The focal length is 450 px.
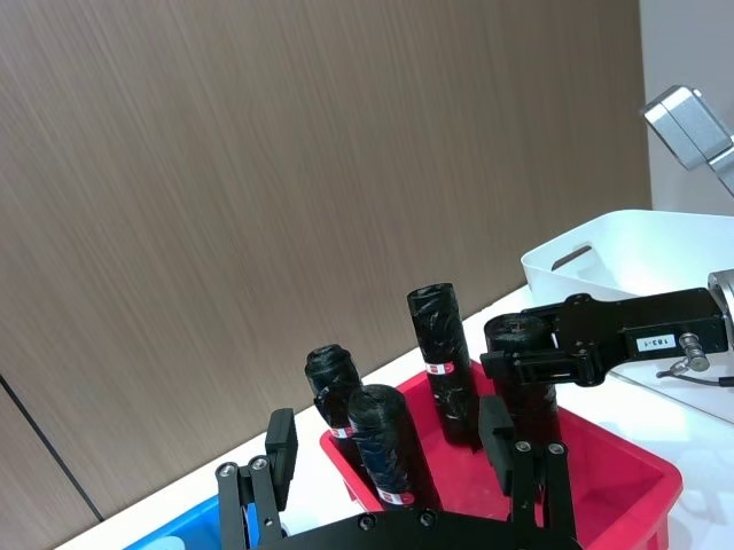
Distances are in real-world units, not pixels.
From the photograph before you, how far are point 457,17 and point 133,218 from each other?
18.56 inches

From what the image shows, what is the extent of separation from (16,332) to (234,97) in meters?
0.324

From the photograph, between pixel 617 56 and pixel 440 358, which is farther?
pixel 617 56

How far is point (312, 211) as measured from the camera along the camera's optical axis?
1.818ft

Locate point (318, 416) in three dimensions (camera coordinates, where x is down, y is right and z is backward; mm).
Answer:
(190, -65, -578)

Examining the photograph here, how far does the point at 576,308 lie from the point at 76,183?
46.5cm

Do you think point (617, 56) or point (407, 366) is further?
point (617, 56)

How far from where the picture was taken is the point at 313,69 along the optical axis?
524mm

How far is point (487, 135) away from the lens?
64.7 centimetres

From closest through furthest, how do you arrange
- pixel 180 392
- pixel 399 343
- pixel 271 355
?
pixel 180 392 < pixel 271 355 < pixel 399 343

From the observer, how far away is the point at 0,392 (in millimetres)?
440

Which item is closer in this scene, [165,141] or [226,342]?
[165,141]

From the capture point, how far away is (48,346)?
0.452 m

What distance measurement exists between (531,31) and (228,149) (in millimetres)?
466

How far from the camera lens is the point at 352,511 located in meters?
0.428

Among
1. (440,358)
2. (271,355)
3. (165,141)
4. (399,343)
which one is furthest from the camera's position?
(399,343)

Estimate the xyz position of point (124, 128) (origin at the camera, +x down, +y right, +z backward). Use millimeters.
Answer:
(-141, -246, -452)

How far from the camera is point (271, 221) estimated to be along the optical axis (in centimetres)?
53.3

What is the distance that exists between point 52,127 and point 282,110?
0.745 feet

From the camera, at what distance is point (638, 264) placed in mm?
610

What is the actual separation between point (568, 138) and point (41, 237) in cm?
71.9

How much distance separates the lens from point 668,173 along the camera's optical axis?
0.803 meters

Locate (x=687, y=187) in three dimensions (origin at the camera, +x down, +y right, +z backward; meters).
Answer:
(-0.142, 0.559, -0.785)
